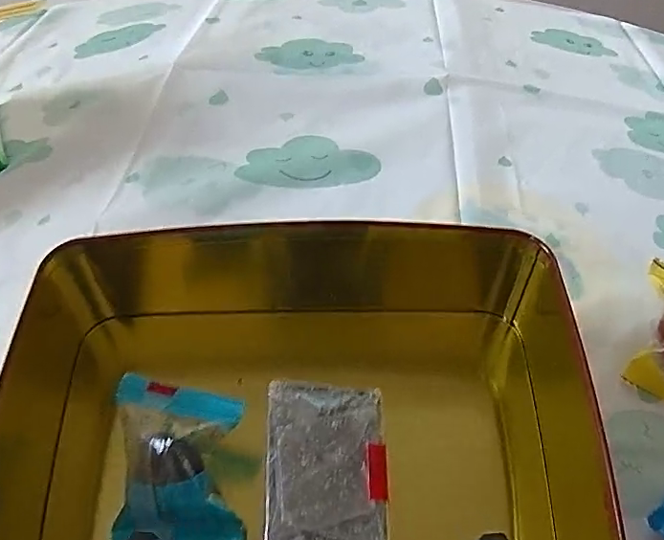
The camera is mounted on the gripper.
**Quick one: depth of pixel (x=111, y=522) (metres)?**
0.176

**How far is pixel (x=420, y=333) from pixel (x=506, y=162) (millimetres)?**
127

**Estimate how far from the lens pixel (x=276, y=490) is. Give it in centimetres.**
15.6

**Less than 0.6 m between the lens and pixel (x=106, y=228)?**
Yes.

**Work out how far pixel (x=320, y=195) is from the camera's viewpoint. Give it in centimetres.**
27.9

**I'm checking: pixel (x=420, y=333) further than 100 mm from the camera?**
Yes.

